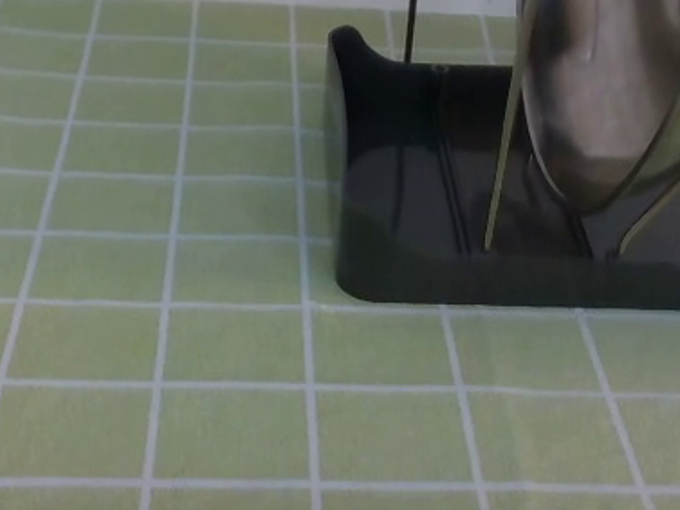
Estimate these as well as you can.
lens-to-point at (381, 116) distance - 19.7 inches
point-to-point distance the point at (123, 13)–the point at (358, 172) - 7.3 inches
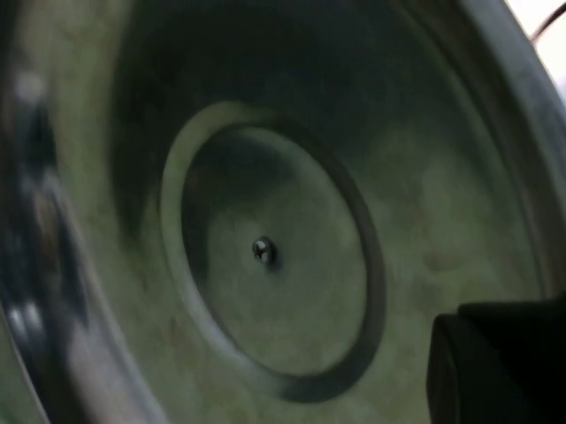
lens-to-point at (239, 323) distance - 8.4 inches
point-to-point distance the point at (401, 332)–the point at (240, 138) - 3.3 inches
